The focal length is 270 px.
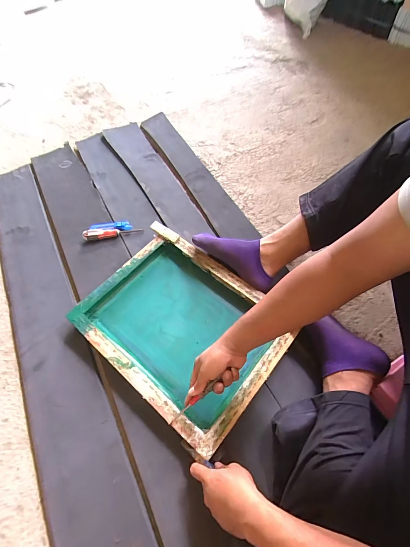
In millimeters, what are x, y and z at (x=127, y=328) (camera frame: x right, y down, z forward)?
(-191, 137, 675)

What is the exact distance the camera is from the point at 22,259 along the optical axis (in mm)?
818

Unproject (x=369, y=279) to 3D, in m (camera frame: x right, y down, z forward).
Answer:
(0.238, 0.009, 0.393)

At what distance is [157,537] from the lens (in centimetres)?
49.0

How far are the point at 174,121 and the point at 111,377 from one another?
1.019 metres

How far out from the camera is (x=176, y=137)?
3.503ft

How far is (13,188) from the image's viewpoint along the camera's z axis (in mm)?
972

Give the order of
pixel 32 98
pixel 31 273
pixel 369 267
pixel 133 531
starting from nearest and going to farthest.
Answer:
pixel 369 267
pixel 133 531
pixel 31 273
pixel 32 98

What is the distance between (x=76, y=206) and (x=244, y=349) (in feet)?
2.392

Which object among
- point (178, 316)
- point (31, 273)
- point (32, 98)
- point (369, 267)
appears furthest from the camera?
point (32, 98)

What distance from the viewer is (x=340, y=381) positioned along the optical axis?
549 millimetres

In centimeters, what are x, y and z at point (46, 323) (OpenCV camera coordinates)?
(-40.4, 12.7, 69.4)

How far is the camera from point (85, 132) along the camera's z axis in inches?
44.94

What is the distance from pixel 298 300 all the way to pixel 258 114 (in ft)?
3.144

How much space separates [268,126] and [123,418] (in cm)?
110.4

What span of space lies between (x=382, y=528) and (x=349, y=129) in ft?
3.830

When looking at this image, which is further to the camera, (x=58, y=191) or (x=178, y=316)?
(x=58, y=191)

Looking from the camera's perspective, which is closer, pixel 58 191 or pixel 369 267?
pixel 369 267

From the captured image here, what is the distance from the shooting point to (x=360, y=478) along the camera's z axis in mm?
419

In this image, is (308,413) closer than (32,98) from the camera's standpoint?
Yes

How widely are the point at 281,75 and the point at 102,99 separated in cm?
82.9

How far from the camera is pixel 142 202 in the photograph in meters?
0.893

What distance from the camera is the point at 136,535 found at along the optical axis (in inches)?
19.27
